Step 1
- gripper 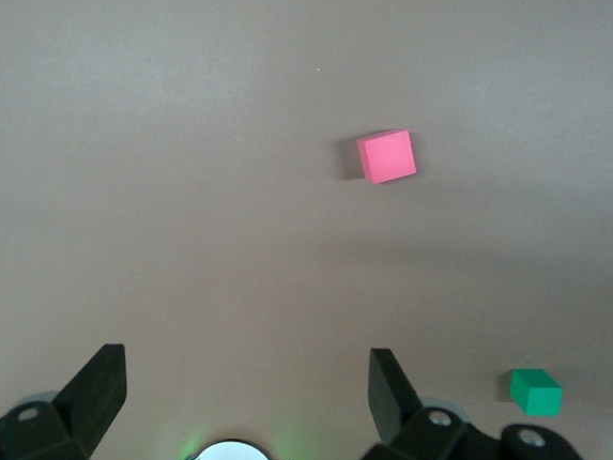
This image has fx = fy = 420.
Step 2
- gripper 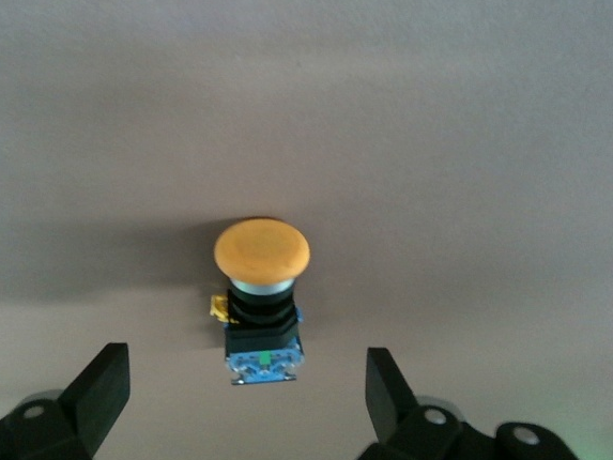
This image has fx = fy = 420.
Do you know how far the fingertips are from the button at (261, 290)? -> 3.2 cm
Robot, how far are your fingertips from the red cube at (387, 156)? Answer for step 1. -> 44.3 cm
